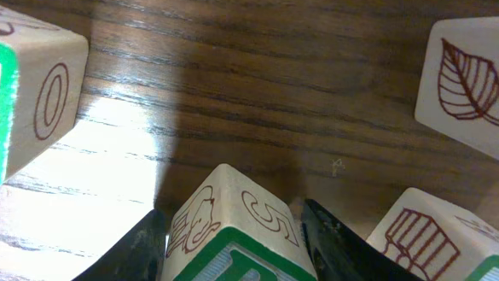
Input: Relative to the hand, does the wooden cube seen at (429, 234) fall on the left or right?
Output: right
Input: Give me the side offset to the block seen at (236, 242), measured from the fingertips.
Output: right by 0.4 centimetres
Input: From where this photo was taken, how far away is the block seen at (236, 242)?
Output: around 6.9 centimetres
